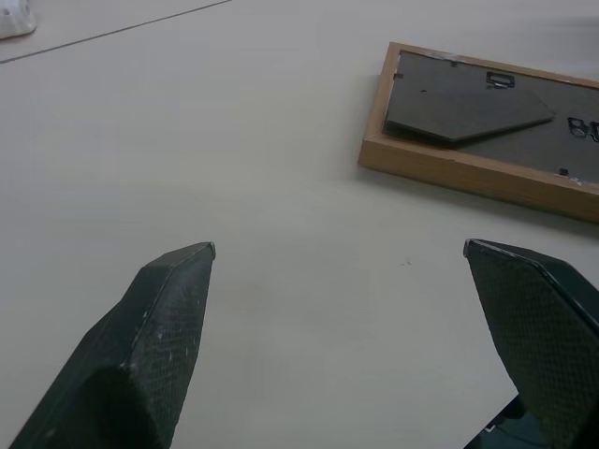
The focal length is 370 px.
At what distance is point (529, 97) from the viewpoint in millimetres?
232

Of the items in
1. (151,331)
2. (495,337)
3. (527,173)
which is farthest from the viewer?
(527,173)

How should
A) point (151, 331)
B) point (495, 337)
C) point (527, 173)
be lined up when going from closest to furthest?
point (151, 331) → point (495, 337) → point (527, 173)

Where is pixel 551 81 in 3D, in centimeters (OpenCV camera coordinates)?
(17.1, -9.8, 24.7)

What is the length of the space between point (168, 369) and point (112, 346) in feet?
0.042

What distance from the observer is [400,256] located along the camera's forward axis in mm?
172

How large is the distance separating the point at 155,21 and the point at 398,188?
23.6 cm

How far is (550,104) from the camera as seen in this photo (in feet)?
0.761

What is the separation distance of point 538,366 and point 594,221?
168 mm

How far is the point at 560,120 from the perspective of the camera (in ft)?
0.728

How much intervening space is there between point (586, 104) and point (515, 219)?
0.364 ft

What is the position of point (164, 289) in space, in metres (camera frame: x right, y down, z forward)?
(-0.024, 0.012, 0.067)

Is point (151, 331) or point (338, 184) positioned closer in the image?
point (151, 331)

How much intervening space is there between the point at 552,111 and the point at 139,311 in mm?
259

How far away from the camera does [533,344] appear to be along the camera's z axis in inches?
2.83

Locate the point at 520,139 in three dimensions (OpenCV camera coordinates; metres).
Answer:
(0.126, -0.049, 0.208)

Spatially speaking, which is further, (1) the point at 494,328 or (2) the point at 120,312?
(1) the point at 494,328

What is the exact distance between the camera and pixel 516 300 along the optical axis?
7.8 centimetres

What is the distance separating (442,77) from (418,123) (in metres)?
0.061

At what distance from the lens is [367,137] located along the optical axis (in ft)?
0.663

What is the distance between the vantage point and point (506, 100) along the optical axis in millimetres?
228

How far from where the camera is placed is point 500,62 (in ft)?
0.914
